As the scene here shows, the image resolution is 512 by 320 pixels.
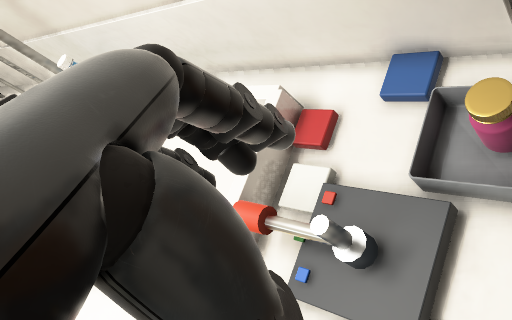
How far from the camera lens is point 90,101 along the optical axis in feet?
0.30

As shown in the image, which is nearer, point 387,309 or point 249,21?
point 387,309

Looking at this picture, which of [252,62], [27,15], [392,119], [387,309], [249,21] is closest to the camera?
[387,309]

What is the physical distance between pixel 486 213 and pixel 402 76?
9.95 inches

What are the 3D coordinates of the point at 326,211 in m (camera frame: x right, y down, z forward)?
(0.106, 0.077, 0.695)

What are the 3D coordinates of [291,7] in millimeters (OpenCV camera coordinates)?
(57, -245, 744)

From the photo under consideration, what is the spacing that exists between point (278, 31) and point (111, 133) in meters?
0.77

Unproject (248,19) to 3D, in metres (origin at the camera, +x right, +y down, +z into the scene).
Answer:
(-0.013, -0.250, 0.826)

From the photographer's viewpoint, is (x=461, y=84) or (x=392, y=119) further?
(x=392, y=119)

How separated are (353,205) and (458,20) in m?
0.29

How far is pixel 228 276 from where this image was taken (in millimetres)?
93

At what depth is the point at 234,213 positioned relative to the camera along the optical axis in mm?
99

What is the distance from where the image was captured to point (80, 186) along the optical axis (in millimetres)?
75

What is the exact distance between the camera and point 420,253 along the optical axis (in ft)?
1.90

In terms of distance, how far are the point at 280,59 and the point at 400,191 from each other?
387 millimetres

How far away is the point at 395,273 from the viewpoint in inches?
23.17

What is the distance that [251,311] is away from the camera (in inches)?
3.85

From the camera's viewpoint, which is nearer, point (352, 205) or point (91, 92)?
point (91, 92)

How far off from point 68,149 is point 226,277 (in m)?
0.04

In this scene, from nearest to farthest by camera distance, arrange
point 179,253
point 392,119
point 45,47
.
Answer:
point 179,253
point 392,119
point 45,47

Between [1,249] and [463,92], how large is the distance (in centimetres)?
66.0

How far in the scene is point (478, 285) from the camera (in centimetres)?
55.1

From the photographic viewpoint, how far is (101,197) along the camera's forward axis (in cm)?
8.0
